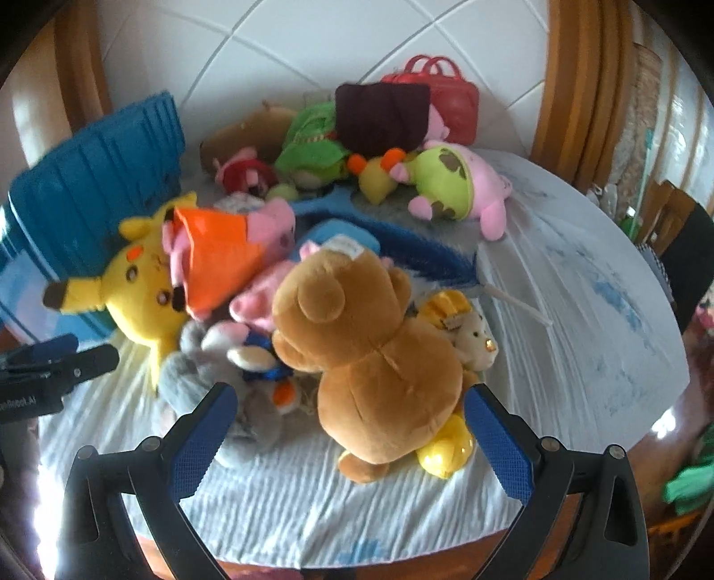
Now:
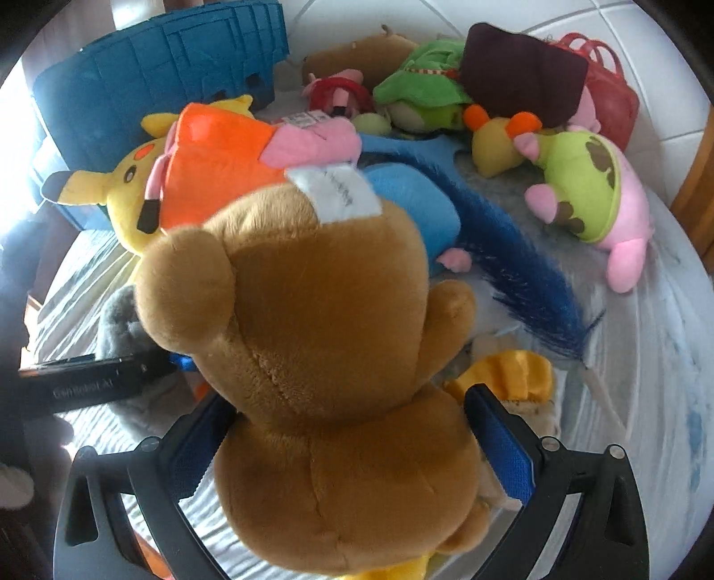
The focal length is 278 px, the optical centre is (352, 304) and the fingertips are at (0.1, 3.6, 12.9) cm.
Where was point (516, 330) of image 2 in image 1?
[435, 288]
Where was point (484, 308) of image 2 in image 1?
[412, 282]
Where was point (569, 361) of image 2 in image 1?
[475, 289]
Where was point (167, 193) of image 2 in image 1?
[193, 277]
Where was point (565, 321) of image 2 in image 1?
[461, 269]
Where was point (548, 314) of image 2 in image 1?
[449, 270]
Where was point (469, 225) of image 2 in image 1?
[384, 242]
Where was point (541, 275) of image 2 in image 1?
[437, 253]
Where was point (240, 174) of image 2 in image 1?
[240, 253]
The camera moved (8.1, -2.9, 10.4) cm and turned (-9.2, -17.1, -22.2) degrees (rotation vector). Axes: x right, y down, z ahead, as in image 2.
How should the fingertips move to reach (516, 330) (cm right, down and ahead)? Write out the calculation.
Match in image 1: (435, 288)
Lens distortion: too large to triangulate
Depth ≈ 16.9 cm
Right of the camera ≈ 11.5 cm
Down from the camera ≈ 1.9 cm
Offset = (right, down, depth) - fingertips = (11.5, 1.9, 16.9) - (0.1, 3.6, 12.9) = (11.4, -1.7, 4.0) cm
Between the fingers? no
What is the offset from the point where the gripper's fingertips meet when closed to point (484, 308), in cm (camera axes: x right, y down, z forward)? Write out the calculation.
Match in image 1: (412, 282)
Lens distortion: too large to triangulate
Depth ≈ 18.1 cm
Right of the camera ≈ 9.4 cm
Down from the camera ≈ 0.3 cm
Offset = (right, down, depth) - fingertips = (9.4, 0.3, 18.1) - (0.1, 3.6, 12.9) = (9.3, -3.3, 5.2) cm
Between the fingers? no
